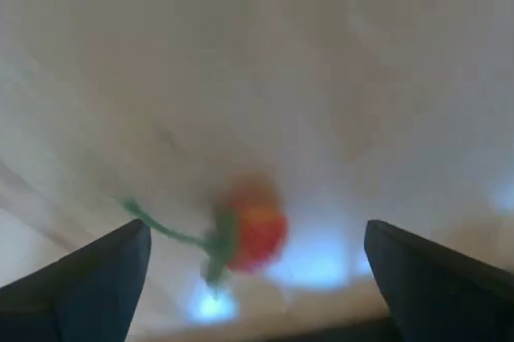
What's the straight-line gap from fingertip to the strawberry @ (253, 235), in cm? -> 0.5 cm
